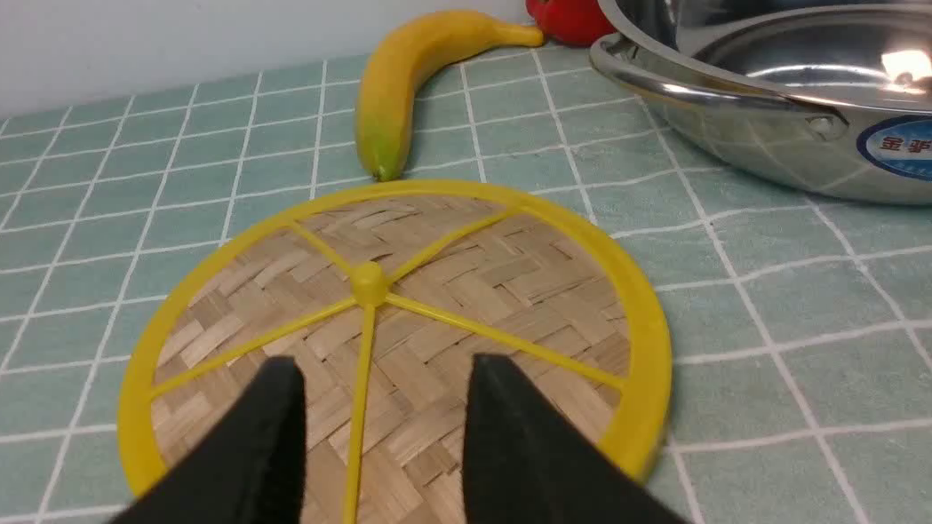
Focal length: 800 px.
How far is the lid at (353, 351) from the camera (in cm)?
32.2
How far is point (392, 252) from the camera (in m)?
0.34
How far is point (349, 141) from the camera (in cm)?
47.6
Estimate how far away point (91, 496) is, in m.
0.31
